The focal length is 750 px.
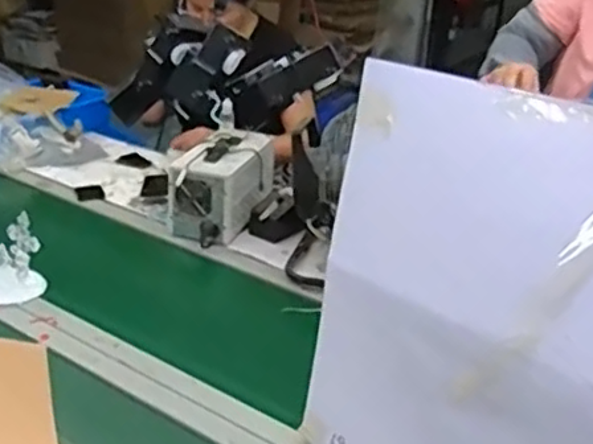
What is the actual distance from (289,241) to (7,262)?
525mm

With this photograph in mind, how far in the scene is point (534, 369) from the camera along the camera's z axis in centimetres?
72.6

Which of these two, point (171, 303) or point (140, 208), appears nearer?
point (171, 303)

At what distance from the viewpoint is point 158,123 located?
198.7cm

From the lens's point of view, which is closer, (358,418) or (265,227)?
(358,418)

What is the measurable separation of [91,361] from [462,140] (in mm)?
643

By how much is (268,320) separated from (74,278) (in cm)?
41.9

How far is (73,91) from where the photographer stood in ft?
6.39

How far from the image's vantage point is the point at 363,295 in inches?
33.28

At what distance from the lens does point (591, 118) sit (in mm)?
687

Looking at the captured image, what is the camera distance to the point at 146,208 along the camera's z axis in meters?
1.59

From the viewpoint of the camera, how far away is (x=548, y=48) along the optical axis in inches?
54.98

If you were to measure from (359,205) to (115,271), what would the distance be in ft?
2.54

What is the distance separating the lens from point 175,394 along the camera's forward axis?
1057 mm

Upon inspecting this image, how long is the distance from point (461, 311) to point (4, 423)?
44.7 cm

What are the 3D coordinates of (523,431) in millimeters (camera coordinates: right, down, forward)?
(226, 209, 762)

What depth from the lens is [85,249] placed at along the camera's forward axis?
151.3 cm

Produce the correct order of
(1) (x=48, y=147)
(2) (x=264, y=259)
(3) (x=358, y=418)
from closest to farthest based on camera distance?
(3) (x=358, y=418)
(2) (x=264, y=259)
(1) (x=48, y=147)

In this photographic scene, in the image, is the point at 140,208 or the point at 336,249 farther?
the point at 140,208

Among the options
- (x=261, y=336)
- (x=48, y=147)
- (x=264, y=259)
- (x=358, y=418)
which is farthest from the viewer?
(x=48, y=147)

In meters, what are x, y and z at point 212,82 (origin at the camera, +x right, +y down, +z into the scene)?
(-0.099, -0.164, 0.884)

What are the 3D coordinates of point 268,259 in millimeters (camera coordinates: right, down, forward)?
(-54, 71, 1429)

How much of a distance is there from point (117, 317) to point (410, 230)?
0.77 m
